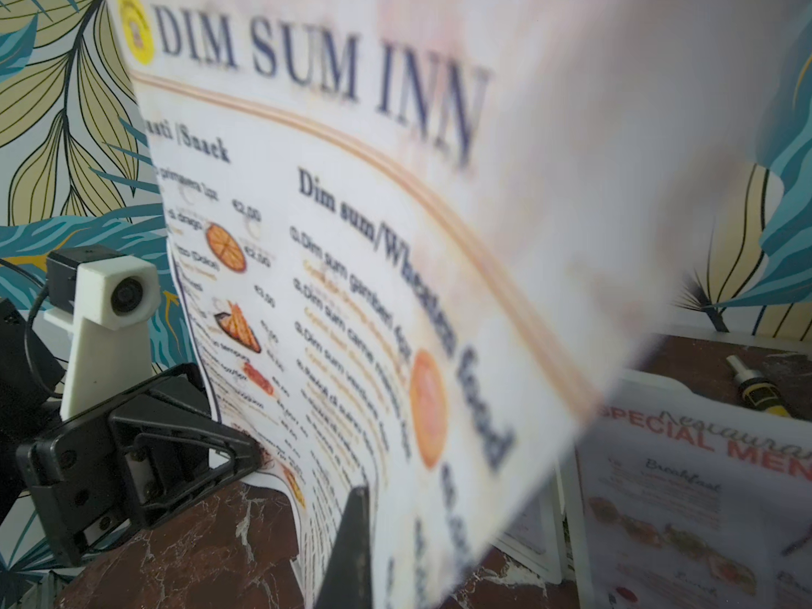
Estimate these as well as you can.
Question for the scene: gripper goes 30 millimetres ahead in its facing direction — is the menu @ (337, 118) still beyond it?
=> no
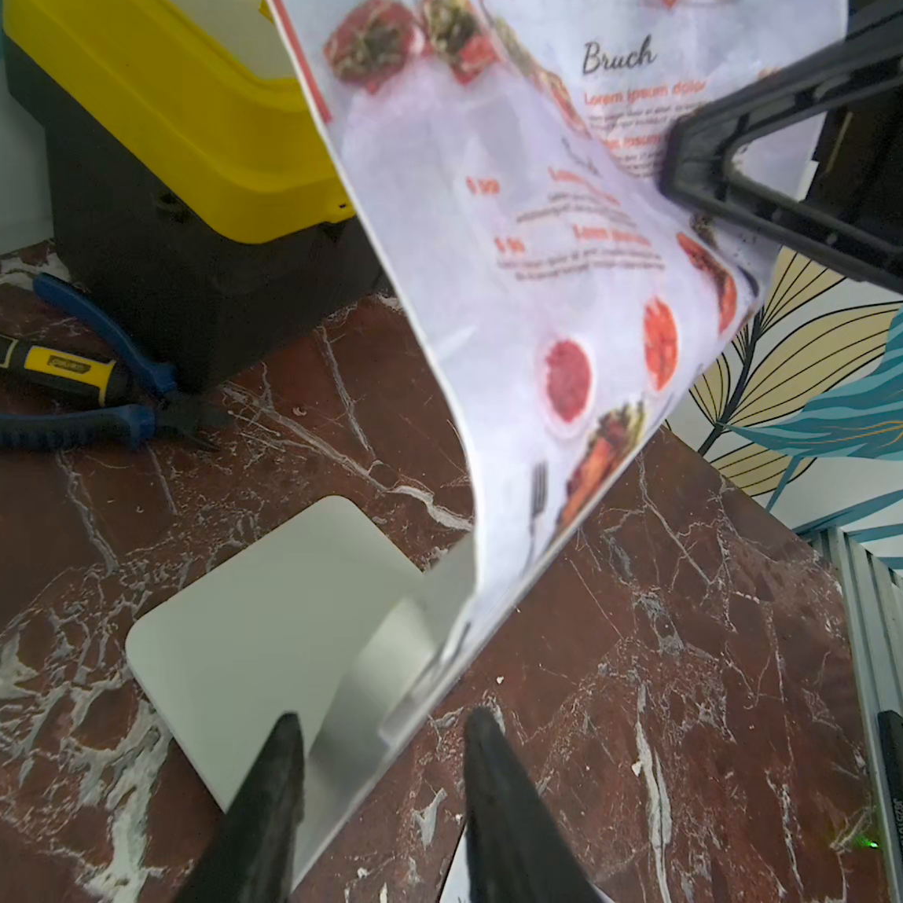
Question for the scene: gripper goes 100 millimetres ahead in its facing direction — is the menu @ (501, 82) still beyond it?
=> no
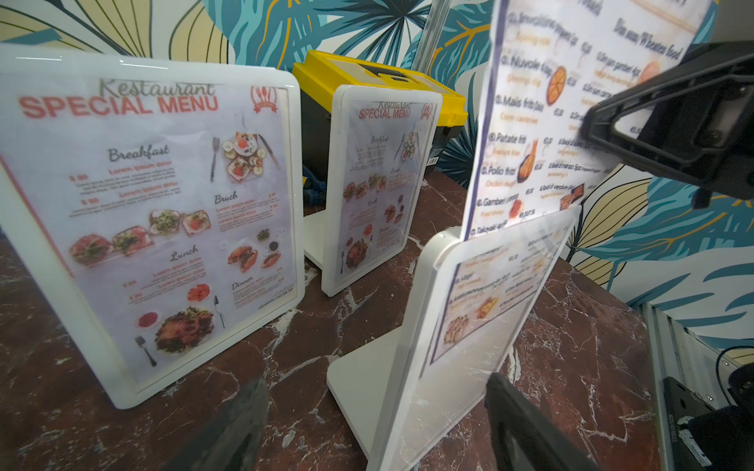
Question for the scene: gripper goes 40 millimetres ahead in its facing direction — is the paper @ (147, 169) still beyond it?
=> yes
